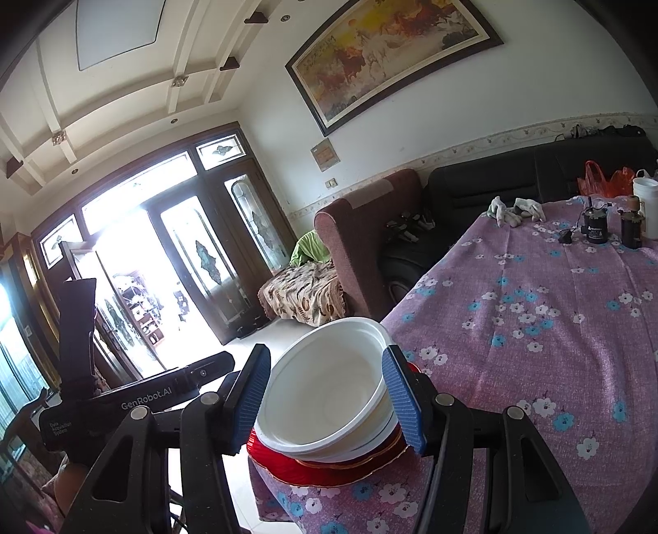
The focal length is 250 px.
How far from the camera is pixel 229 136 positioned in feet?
9.653

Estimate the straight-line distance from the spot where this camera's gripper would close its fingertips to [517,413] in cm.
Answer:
9.6

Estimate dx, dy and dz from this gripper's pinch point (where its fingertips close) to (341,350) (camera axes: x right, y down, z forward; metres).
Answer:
(0.018, 0.036, 0.141)

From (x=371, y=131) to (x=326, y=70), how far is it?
78.6cm

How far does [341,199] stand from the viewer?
4.685 feet

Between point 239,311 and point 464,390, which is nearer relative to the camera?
point 464,390

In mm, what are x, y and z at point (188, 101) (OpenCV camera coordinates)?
(-1696, -2286, 2197)

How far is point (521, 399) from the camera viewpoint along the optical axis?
177 millimetres

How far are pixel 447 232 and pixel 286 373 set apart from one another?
156.9 centimetres

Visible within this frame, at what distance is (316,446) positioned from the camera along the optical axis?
15.5 centimetres

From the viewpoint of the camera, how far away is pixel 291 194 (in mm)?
3191

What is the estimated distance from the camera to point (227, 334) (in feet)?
9.789

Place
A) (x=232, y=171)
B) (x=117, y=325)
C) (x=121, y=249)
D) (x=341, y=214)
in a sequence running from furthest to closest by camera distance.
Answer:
1. (x=232, y=171)
2. (x=121, y=249)
3. (x=117, y=325)
4. (x=341, y=214)

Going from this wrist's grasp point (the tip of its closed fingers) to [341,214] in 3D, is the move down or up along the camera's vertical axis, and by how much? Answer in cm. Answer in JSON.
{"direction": "up", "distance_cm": 42.1}

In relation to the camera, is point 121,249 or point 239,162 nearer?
point 121,249

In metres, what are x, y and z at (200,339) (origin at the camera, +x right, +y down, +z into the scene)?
(-1.553, 0.697, 2.856)

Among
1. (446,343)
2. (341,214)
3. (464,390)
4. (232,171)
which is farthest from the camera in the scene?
(232,171)

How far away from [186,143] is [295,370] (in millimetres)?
3515

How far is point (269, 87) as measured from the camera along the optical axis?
2.306 meters

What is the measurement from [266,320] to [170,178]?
2.196 metres

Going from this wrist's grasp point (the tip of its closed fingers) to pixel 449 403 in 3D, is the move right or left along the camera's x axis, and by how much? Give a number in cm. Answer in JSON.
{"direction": "right", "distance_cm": 4.2}

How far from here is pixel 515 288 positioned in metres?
0.328

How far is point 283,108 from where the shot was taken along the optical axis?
237.7cm

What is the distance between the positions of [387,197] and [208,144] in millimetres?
2684

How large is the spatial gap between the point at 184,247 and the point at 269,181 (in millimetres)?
1514

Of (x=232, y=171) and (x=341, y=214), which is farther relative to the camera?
(x=232, y=171)

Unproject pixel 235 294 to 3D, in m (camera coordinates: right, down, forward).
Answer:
(-1.124, 0.135, 3.072)
